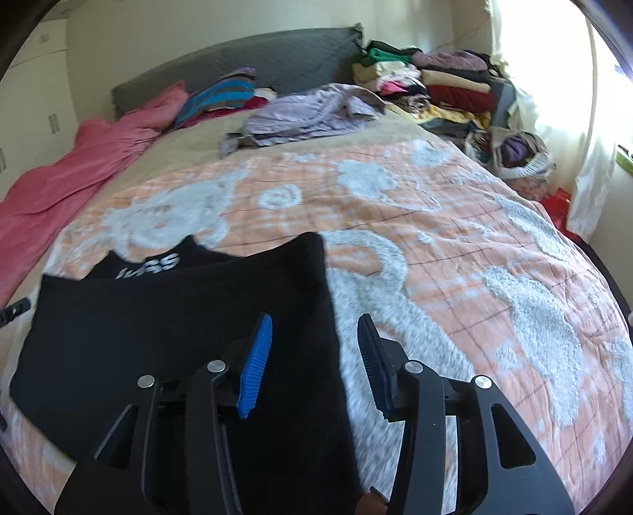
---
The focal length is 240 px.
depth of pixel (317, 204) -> 31.0cm
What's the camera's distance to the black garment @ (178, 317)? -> 17.6cm
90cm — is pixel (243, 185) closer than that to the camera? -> Yes
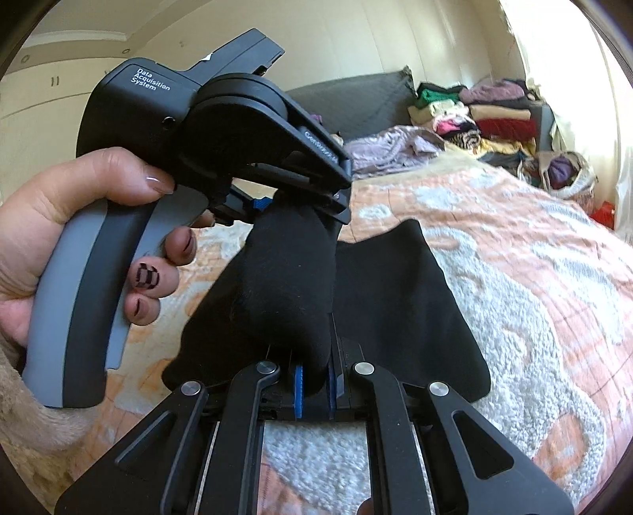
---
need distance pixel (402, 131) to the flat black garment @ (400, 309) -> 85.5cm
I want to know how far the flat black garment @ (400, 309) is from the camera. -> 17.3cm
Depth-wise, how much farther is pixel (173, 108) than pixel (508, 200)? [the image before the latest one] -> 88.6cm
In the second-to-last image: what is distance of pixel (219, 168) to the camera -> 46.0cm
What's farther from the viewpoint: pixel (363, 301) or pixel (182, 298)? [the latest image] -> Pixel (182, 298)
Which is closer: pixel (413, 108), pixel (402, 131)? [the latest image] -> Pixel (402, 131)
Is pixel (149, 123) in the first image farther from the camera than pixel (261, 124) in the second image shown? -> Yes
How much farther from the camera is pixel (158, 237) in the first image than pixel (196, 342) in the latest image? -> 13.7cm
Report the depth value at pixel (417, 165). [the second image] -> 69.6cm
